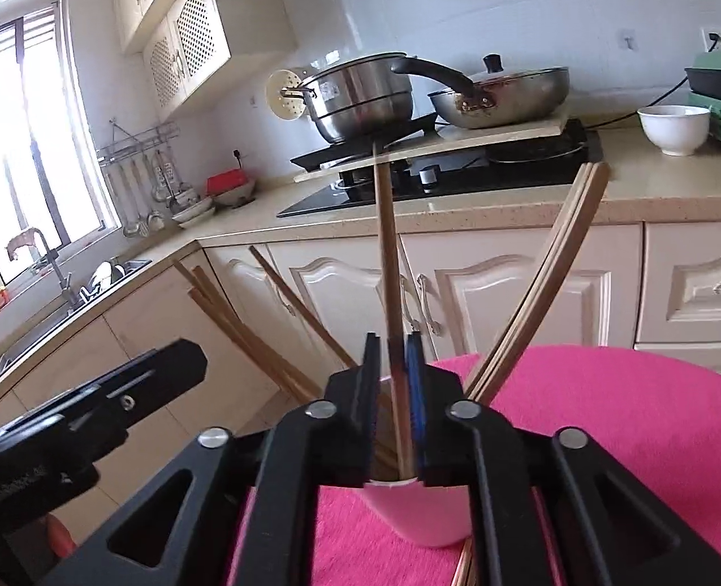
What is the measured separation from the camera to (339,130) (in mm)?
787

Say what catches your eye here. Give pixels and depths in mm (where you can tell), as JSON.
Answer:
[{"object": "sink", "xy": [69, 302]}, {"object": "cup", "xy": [425, 514], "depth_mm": 164}]

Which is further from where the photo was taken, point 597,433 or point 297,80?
point 297,80

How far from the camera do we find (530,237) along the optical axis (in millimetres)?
462

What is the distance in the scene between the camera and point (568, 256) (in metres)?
0.108

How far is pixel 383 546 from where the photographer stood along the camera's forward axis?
208 mm

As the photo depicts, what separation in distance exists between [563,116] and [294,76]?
3.427 feet

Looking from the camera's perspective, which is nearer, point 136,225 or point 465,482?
point 465,482

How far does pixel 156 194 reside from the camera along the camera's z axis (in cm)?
143.1

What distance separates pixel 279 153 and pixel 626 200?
56.81 inches

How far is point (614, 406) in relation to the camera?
0.737 feet

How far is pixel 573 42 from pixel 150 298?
1.467 metres

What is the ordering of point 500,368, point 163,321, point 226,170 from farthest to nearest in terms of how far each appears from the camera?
point 226,170 > point 163,321 > point 500,368

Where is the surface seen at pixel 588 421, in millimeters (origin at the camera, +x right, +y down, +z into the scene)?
(182, 112, 227)

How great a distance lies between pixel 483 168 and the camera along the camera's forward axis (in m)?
0.637

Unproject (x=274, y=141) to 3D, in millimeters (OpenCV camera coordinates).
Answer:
(-405, -677, 1449)

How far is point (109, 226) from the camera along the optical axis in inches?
52.62

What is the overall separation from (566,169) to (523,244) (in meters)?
0.174
